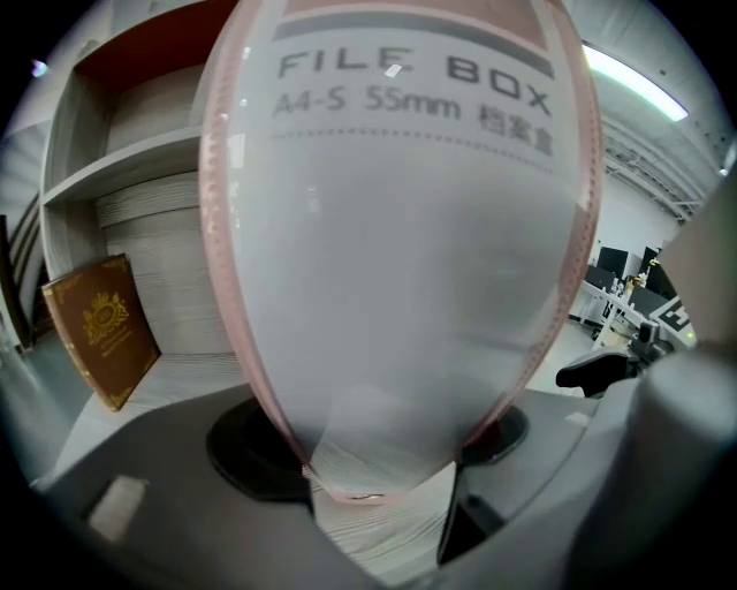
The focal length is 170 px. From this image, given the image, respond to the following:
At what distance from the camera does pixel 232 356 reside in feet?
0.93
